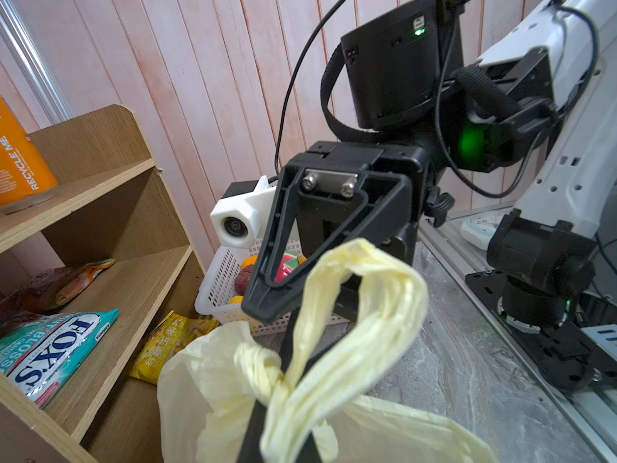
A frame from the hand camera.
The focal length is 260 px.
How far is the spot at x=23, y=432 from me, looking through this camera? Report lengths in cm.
16.1 centimeters, roughly.
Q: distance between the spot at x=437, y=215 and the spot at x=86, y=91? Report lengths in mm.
Best guess: 729 millimeters.
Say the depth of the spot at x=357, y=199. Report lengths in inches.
About 4.6 inches from the camera.
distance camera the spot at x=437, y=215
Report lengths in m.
0.184 meters, roughly.
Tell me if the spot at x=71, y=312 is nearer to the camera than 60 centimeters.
Yes
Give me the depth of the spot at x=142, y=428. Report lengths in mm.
Looks like 332 millimeters.
